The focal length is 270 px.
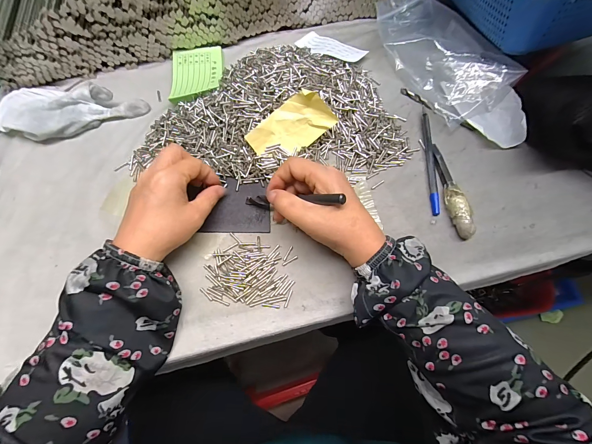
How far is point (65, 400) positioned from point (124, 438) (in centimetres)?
8.3

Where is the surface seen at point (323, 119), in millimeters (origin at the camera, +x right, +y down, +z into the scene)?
(31, -115, 307)

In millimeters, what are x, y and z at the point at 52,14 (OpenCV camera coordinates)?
(-268, -229, 301)

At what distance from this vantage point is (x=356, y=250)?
0.756 ft

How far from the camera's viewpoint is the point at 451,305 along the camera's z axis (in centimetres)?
21.4

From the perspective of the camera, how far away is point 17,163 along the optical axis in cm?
32.7

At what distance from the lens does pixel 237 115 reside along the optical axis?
1.052 ft

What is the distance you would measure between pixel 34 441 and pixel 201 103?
32.9 centimetres

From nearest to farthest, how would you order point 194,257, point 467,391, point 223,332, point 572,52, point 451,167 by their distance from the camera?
point 467,391 < point 223,332 < point 194,257 < point 451,167 < point 572,52

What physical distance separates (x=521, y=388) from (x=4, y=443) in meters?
0.351

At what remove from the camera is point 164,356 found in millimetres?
247

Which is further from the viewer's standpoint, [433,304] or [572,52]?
[572,52]

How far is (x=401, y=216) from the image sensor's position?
0.978ft

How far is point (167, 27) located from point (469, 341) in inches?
18.30

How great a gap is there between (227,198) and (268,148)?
0.074 m

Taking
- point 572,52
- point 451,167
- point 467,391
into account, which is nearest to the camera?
point 467,391

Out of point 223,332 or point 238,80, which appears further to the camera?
point 238,80

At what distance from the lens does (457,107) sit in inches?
13.05

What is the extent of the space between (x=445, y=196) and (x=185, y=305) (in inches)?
11.56

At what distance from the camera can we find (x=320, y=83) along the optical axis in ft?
1.084

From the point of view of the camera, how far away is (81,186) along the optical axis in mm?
310

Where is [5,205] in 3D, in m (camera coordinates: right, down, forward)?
(-0.323, -0.018, 0.305)
